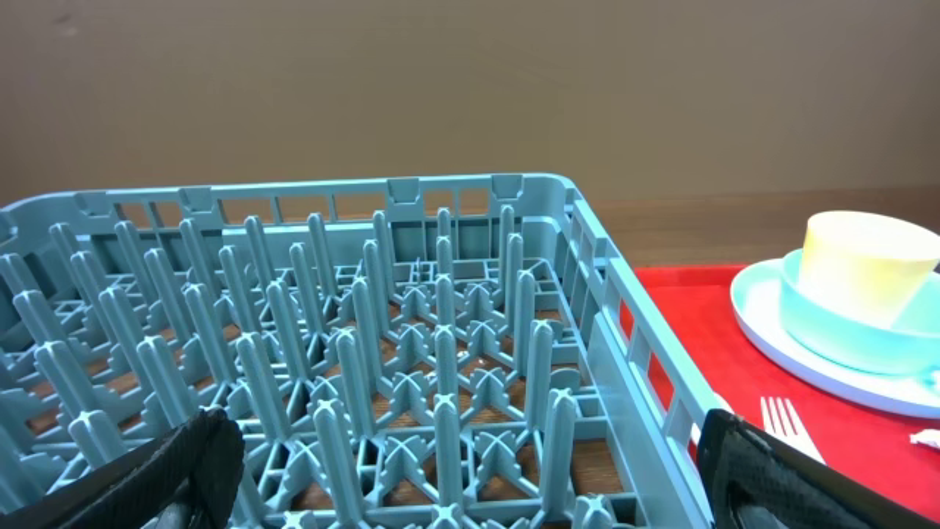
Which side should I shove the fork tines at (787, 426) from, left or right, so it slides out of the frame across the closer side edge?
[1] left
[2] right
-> 1
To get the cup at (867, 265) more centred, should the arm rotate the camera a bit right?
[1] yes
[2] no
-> 1
